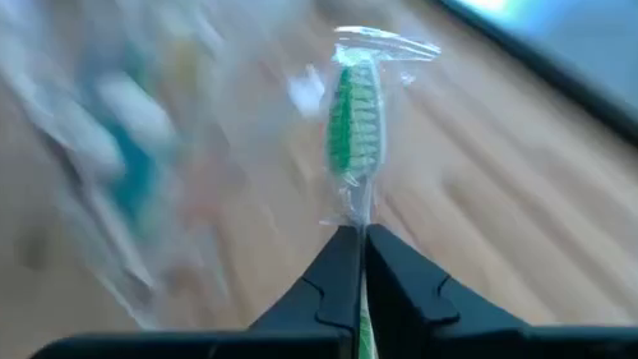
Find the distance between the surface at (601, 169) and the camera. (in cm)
Maybe 34.5 centimeters.
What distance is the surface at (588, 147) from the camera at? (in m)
Estimated at 0.361 meters.
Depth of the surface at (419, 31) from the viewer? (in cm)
Maybe 48.1 centimeters.
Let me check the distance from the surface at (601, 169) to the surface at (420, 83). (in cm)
Around 18.0 centimeters.
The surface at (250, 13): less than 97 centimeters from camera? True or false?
True.
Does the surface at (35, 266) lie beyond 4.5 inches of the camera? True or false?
True.
